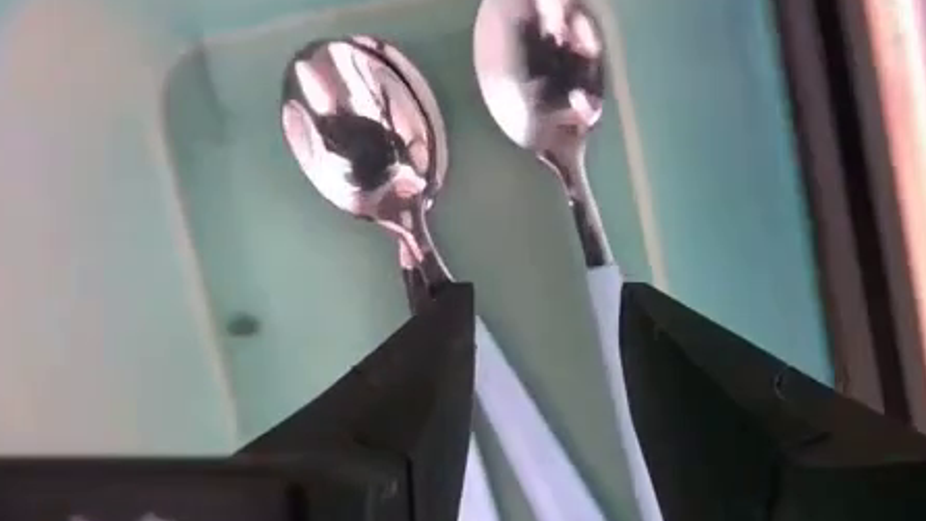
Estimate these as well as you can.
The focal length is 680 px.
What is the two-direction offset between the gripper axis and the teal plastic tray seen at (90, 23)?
107 mm to the left; 40 mm up
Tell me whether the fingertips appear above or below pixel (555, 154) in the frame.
below
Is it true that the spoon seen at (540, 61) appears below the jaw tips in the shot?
no
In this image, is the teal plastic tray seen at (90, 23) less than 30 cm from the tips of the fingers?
yes
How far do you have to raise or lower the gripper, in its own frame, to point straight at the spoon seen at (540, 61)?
33 mm up
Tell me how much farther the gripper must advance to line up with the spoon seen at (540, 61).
around 56 mm
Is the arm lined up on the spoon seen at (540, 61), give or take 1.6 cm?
no
